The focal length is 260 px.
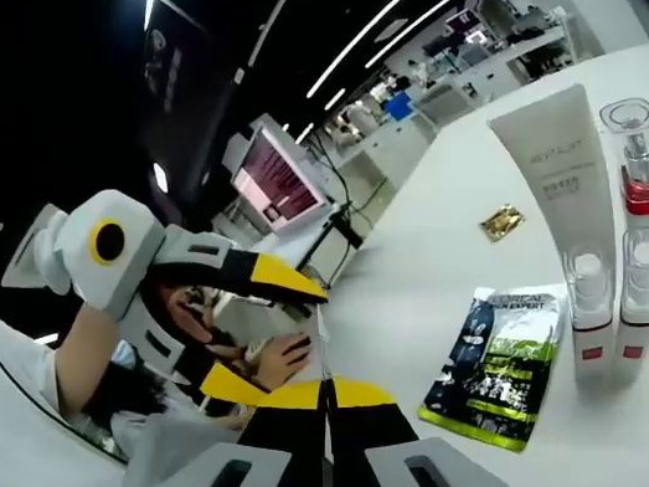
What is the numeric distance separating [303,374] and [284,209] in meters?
0.43

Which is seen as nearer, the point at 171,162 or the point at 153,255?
the point at 153,255

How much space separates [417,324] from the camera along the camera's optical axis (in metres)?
0.32

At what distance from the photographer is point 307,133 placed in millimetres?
5137

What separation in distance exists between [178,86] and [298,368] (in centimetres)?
66.0

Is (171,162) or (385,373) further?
(171,162)

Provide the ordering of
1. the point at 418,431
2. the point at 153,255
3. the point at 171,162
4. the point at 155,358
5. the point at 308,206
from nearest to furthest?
the point at 155,358
the point at 153,255
the point at 418,431
the point at 308,206
the point at 171,162

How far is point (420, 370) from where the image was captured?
0.25 meters

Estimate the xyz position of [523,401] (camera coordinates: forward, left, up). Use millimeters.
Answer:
(134, -158, -121)

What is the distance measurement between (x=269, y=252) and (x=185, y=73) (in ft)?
1.75

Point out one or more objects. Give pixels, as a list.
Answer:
- red band (645, 191)

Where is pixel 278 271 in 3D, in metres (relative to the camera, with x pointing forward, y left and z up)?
(0.158, 0.028, -0.017)

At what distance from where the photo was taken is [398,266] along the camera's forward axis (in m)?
0.47

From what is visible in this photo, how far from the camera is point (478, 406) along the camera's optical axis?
16.3 centimetres

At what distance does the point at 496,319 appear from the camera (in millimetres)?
218

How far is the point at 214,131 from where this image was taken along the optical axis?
50.5cm

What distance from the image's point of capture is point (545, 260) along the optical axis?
217 mm

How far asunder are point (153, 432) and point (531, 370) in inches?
14.79
